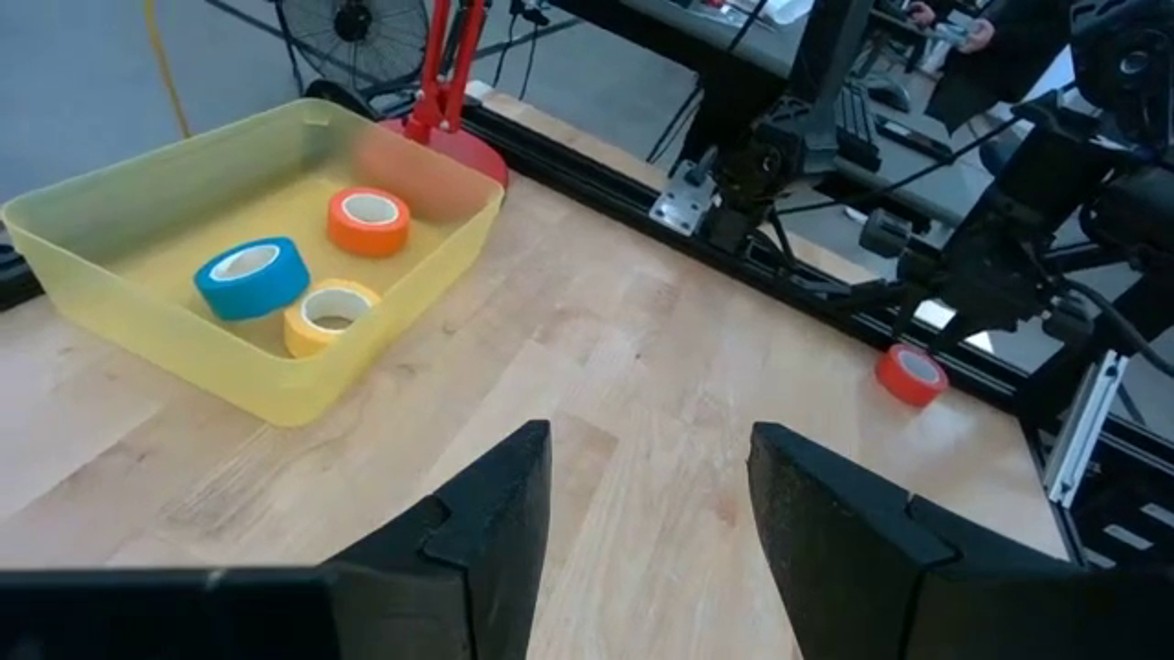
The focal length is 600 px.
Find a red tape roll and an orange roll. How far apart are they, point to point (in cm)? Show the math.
Red tape roll: at (910, 374), depth: about 55.8 cm
Orange roll: at (369, 220), depth: about 48.3 cm
Gap in the image plane: about 49.9 cm
Depth gap = 55.8 - 48.3 = 7.5 cm
Total distance = sqrt(gap in the image plane^2 + depth gap^2) = sqrt(49.9^2 + 7.5^2) = 50.5 cm
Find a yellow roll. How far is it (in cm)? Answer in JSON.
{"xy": [336, 301], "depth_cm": 40.1}
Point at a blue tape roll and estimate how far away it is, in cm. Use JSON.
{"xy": [254, 277], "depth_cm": 35.4}
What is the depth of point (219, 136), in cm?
41.4
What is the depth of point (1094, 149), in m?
0.40
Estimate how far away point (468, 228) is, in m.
0.44
